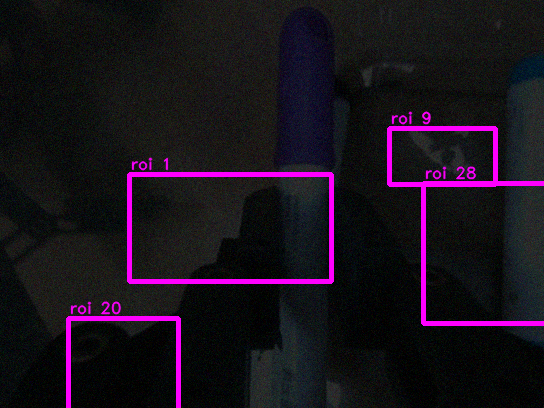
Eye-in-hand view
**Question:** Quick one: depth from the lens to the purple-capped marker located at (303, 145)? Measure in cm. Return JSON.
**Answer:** {"result_cm": 9.9}

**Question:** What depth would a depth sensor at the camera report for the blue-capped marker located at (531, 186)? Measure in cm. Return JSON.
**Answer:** {"result_cm": 11.4}

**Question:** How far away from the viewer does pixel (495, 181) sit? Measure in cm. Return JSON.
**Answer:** {"result_cm": 13.5}

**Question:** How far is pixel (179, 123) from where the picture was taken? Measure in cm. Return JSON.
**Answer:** {"result_cm": 17.5}

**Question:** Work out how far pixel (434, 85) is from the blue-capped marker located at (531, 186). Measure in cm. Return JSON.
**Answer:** {"result_cm": 5.2}

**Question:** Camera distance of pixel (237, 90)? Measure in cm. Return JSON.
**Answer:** {"result_cm": 16.7}

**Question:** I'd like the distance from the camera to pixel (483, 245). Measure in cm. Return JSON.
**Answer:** {"result_cm": 13.5}

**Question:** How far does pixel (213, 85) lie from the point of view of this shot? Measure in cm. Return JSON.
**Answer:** {"result_cm": 17.1}

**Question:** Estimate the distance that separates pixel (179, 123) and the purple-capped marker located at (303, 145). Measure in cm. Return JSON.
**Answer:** {"result_cm": 9.5}

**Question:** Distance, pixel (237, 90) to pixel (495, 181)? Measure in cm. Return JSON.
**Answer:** {"result_cm": 11.1}

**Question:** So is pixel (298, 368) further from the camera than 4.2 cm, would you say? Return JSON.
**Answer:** {"result": true}

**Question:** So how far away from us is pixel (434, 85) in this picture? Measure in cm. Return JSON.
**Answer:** {"result_cm": 14.2}

